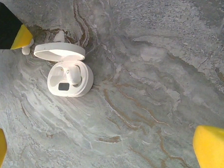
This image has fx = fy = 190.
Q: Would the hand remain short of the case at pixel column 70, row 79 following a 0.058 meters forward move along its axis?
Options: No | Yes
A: Yes
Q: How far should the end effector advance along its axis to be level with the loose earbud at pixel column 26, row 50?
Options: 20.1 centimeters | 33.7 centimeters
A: 20.1 centimeters
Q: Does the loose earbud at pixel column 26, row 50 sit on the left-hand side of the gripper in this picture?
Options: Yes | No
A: Yes
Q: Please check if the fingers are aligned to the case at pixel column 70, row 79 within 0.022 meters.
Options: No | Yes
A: No
